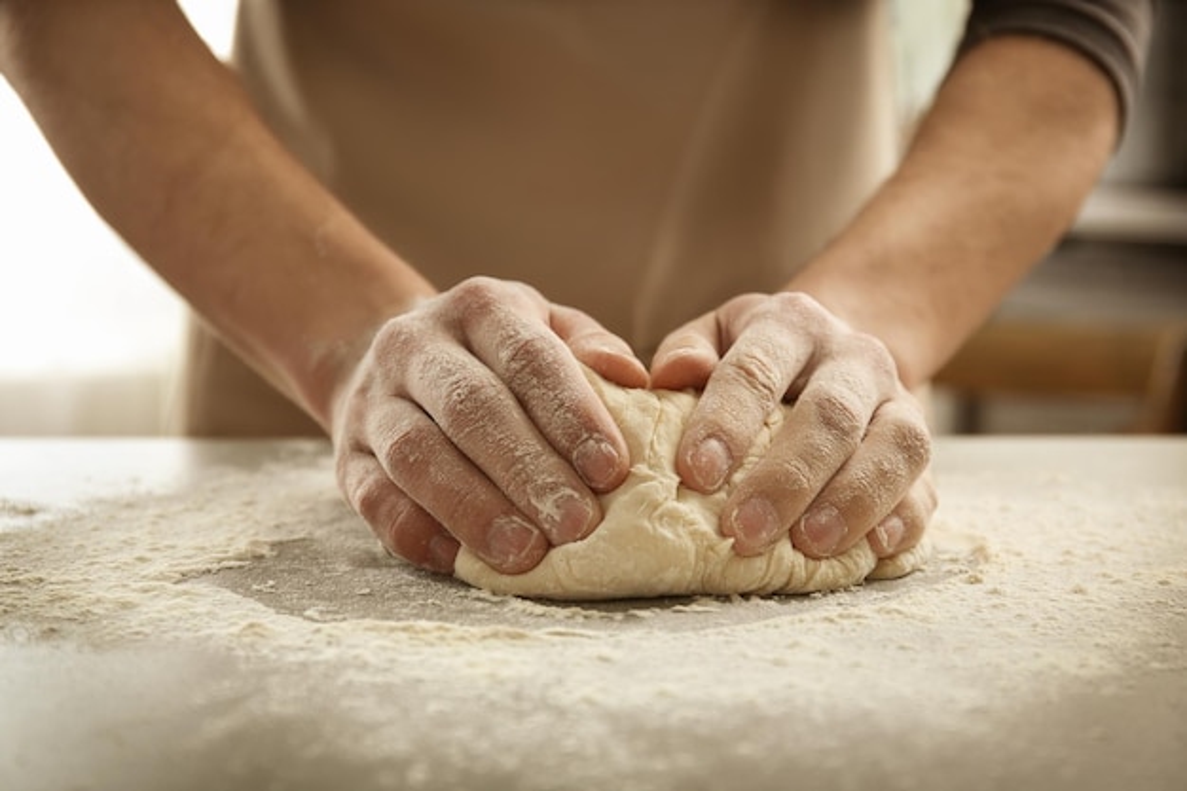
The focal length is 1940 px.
How long is it, the kneaded dough at (672, 530) (cm)?
18.5 cm
What distance is the kneaded dough at (672, 530) from the camera at (cm)?
77.8 cm
